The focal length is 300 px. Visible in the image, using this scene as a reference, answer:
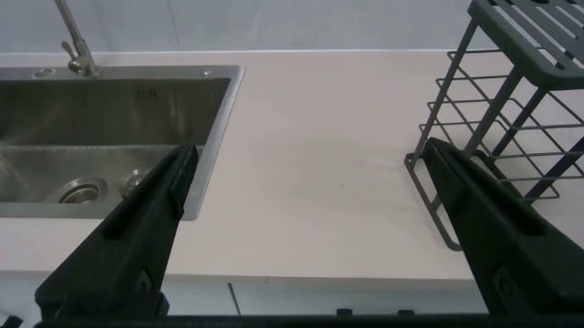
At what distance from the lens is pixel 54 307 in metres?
0.06

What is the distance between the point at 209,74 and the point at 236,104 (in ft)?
0.43

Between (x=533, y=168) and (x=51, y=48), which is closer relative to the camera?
(x=533, y=168)

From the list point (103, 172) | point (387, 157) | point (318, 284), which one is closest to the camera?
point (318, 284)

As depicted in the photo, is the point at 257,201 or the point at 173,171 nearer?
the point at 173,171

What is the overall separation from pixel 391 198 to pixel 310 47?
1.561 ft

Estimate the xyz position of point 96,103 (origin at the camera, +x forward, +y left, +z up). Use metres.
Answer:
(0.636, 0.417, 0.143)

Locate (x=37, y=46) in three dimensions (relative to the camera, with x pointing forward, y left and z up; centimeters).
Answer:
(70.5, 60.0, 29.5)

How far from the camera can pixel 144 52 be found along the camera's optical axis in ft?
2.33

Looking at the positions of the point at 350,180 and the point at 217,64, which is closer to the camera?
the point at 350,180

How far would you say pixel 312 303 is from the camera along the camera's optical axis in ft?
1.21

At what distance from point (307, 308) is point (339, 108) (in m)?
0.33

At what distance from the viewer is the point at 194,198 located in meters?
0.38

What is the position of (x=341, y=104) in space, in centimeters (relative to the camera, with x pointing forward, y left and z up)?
(53.7, -9.2, 11.8)

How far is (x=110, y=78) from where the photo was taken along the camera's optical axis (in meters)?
0.61

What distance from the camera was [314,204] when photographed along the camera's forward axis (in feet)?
1.22

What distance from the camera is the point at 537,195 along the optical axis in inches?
13.41

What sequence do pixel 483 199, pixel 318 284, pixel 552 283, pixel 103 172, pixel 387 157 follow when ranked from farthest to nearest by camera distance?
pixel 103 172
pixel 387 157
pixel 318 284
pixel 483 199
pixel 552 283

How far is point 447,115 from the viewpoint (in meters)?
0.52

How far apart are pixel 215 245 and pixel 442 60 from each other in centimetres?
64.0

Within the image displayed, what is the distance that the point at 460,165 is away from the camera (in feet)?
0.37

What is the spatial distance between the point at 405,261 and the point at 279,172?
0.630 ft

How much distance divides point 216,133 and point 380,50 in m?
0.47
